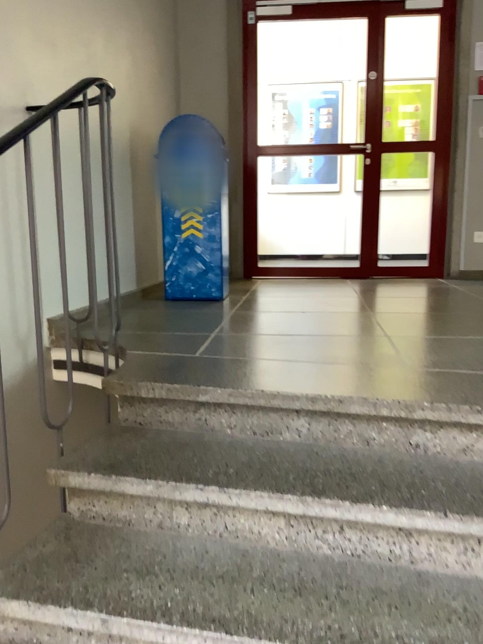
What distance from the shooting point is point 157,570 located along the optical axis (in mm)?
1418

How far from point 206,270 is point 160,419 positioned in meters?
1.90

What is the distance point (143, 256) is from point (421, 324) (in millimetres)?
1821

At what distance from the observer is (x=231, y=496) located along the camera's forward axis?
1500mm

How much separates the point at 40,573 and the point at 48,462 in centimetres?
114

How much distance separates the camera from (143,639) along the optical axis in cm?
128

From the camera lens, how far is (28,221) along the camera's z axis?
1540mm

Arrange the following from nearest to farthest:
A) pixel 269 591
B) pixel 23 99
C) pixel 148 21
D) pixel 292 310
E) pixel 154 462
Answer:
pixel 269 591, pixel 154 462, pixel 23 99, pixel 292 310, pixel 148 21

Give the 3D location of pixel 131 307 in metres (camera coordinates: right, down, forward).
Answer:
(-0.60, -0.08, 3.34)

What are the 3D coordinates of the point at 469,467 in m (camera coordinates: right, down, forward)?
(0.58, 0.37, 1.54)

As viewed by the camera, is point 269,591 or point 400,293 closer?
point 269,591

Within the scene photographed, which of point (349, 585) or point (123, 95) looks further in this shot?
point (123, 95)

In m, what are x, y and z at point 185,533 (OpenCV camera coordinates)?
(-0.14, 0.54, 1.57)

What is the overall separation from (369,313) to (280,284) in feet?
4.42

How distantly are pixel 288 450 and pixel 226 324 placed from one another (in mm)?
1177

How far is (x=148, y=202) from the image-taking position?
3.79 metres

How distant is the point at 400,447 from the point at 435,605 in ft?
1.47

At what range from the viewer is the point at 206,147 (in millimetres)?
3621

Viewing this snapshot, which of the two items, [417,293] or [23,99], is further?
[417,293]

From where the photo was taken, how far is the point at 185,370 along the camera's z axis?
6.52 feet

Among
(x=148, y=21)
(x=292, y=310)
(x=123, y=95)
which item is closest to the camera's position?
(x=292, y=310)

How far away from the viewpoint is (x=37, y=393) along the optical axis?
2.13 m

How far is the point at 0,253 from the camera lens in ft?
4.95
